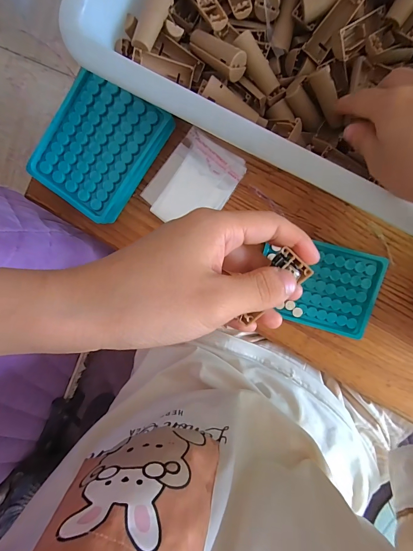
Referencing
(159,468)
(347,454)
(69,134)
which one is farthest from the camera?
(347,454)

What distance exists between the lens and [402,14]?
0.231m

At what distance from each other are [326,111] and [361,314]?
212mm

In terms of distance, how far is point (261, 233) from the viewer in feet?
0.502

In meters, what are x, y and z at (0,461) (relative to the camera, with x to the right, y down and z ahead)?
(-0.256, 0.231, 0.375)

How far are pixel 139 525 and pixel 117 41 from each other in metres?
0.326

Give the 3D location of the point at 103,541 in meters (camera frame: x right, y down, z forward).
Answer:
(-0.047, 0.121, 0.137)

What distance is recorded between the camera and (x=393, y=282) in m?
0.338

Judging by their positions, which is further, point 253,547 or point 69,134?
point 69,134

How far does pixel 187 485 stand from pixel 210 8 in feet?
1.162

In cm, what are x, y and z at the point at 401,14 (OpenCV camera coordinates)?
(15.0, -20.0, 23.2)

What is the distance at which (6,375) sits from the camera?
319 millimetres

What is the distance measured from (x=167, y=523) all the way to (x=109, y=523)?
3.0 centimetres

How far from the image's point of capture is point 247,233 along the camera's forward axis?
0.149 meters

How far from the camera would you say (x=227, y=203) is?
338mm

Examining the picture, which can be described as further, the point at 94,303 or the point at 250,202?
the point at 250,202

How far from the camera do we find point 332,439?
1.089 feet

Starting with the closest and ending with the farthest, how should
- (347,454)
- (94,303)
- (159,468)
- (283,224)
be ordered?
(94,303) < (283,224) < (159,468) < (347,454)

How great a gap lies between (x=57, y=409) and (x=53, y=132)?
0.402 metres

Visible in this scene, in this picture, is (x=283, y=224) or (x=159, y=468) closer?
(x=283, y=224)

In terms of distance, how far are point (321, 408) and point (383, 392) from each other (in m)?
0.080

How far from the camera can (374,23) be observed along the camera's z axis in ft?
0.804

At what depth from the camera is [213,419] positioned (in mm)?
264
